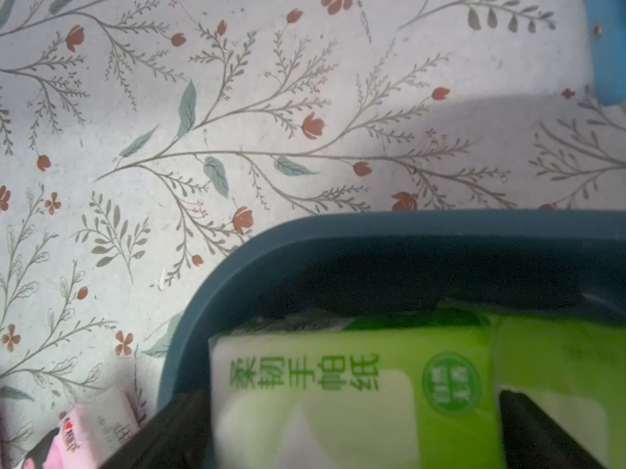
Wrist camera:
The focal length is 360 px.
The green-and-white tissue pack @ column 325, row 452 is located 12 millimetres from the end effector's fingertips.
